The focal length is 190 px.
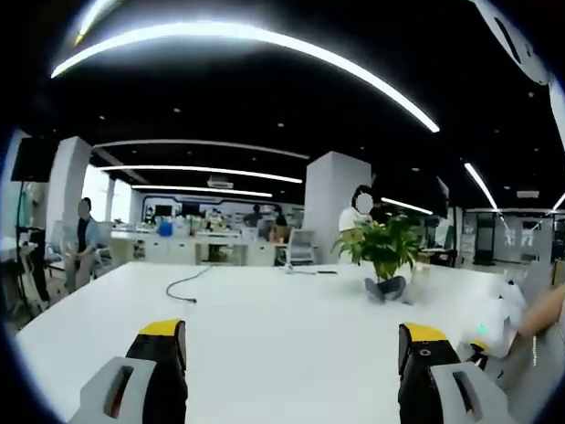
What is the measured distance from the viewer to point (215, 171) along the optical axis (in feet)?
14.78

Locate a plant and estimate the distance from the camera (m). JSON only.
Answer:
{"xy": [388, 252], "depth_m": 0.660}

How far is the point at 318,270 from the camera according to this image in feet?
3.79

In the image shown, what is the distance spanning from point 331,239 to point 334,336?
8.699 ft

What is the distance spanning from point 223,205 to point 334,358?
4.76 meters

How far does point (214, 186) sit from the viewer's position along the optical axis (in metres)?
4.67

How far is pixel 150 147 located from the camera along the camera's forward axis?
126.87 inches

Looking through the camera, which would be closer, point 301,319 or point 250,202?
point 301,319

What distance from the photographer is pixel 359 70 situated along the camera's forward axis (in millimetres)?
1283

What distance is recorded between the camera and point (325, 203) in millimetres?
3183

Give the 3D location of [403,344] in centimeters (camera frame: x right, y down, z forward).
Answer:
(6.6, 7.1, 7.1)

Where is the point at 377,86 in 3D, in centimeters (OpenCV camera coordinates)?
(88.2, -125.1, 141.5)

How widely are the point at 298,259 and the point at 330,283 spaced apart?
2022 millimetres

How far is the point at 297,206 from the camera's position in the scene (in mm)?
4724

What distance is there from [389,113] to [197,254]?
10.892 feet

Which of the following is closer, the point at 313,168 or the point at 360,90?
the point at 360,90

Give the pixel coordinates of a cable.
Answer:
(168,292)

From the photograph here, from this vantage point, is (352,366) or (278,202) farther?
(278,202)

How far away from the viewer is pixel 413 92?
55.24 inches
